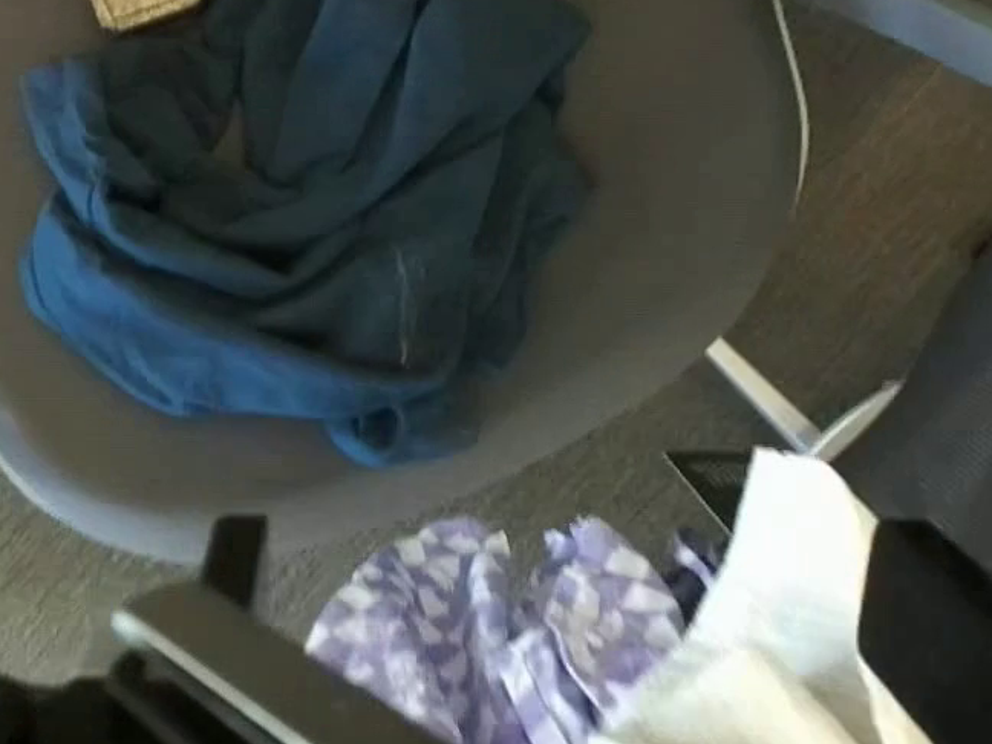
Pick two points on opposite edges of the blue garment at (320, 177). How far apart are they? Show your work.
Real span ≈ 24.1 cm
Edge pixels: (153, 34), (516, 344)
Apparent span = √((516 − 153)² + (344 − 34)²) = 477 px
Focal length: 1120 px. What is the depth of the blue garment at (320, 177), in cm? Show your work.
Distance from the camera = focal length × real span ÷ apparent span = 1120 × 24.1 ÷ 477 = 56.6 cm
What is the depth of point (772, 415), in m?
1.346
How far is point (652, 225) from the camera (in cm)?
59.6
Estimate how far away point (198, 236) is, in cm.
55.6
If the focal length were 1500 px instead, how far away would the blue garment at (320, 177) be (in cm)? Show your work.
Distance from the camera = focal length × real span ÷ apparent span = 1500 × 24.1 ÷ 477 = 75.8 cm
